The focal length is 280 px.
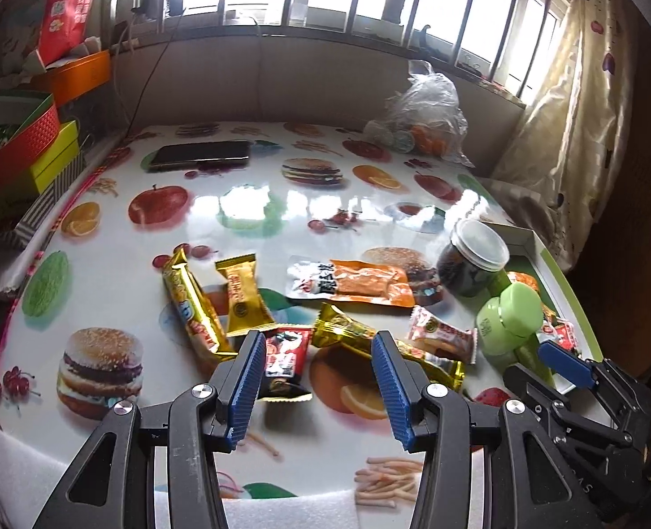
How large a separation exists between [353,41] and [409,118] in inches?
8.73

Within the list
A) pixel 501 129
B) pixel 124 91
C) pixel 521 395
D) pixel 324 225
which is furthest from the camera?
pixel 501 129

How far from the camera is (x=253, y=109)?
52.7cm

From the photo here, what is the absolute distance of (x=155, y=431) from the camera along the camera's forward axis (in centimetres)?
5.9

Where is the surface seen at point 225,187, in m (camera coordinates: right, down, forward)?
(-0.130, -0.102, 0.337)

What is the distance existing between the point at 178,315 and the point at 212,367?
65 mm

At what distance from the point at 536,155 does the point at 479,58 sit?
32.9 cm

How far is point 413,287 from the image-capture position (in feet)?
0.906

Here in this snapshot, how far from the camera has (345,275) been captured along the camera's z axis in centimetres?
26.1

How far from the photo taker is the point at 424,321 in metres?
0.228

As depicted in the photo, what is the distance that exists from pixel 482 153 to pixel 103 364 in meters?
0.943

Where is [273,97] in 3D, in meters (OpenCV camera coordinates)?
(-0.112, -0.367, 0.520)

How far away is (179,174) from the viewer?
1.132 ft

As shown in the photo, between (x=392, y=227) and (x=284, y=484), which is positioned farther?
(x=392, y=227)

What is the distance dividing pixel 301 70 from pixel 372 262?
47.1cm

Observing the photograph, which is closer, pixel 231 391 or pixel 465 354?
pixel 231 391

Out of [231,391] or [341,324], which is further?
[341,324]

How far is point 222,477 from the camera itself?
0.133 m

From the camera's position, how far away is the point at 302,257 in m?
0.276

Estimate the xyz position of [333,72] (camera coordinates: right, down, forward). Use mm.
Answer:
(22, -420, 501)

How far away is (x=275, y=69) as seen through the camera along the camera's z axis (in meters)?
0.476

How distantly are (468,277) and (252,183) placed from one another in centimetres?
29.1

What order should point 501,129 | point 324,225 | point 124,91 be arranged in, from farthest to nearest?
point 501,129 → point 124,91 → point 324,225
